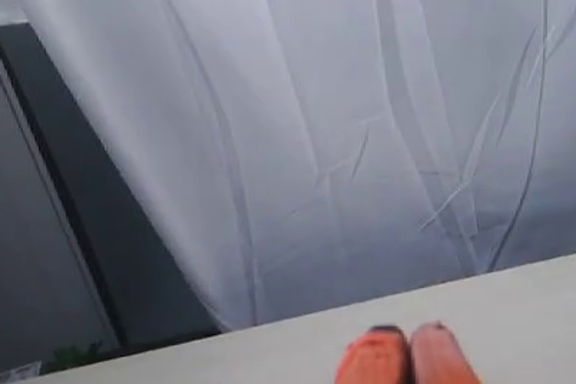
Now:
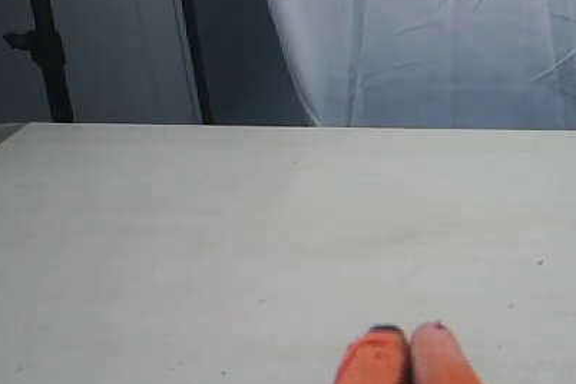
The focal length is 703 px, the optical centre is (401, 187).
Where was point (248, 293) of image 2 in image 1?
out of view
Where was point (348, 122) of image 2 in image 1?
[255, 313]
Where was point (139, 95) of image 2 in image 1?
[37, 304]
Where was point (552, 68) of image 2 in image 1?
[434, 216]
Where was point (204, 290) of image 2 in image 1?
out of view
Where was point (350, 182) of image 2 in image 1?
out of view
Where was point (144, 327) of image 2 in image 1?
out of view
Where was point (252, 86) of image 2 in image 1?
[153, 268]
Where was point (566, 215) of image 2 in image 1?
out of view
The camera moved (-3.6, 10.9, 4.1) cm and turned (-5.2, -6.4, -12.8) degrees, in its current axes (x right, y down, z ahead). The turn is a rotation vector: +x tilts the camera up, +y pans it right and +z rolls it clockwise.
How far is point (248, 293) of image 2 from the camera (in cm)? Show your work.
In image 1: out of view, so can't triangulate
Depth ≈ 46.8 cm
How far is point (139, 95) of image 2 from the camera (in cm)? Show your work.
In image 1: (37, 304)
Lens distortion: small
Without the rotation = (37, 304) rotated by (5.2, 6.4, 12.8) degrees = (124, 165)
Parallax in y = 165 − 95 = 70 px
Pixels from centre = 165 − 187 = -22 px
Depth = (focal length × move down − pixels from centre × move ahead) ÷ parallax = (703 × 10.9 − (-22) × 4.1) ÷ 70 = (7662.7 − (-90.2)) ÷ 70 = 7752.9 ÷ 70 = 110.8 cm
